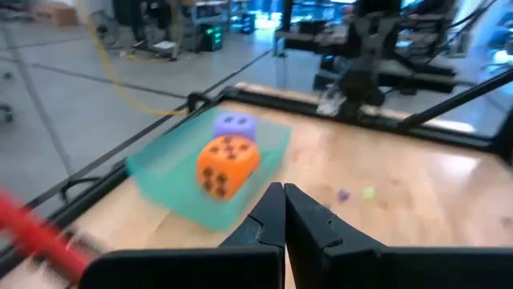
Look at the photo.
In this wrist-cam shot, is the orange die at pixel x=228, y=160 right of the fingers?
no
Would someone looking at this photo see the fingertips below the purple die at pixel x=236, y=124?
Yes.
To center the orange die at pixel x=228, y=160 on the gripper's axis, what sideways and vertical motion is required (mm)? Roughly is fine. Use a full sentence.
It's 54 mm to the left and 92 mm down in the gripper's frame.
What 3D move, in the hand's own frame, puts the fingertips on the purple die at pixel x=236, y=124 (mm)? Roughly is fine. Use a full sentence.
The gripper should go 52 mm to the left, 66 mm down and 359 mm forward.
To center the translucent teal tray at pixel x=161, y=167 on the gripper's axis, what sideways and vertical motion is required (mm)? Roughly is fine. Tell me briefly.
Go 183 mm to the left and 134 mm down.
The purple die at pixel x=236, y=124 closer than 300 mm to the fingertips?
no
